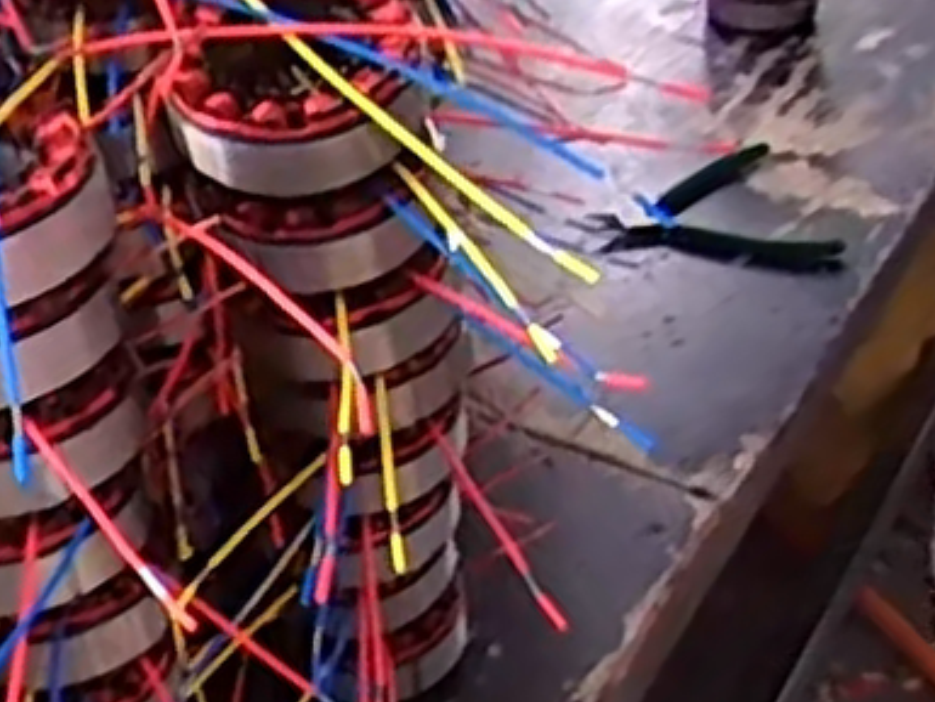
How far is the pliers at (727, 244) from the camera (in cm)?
96.5
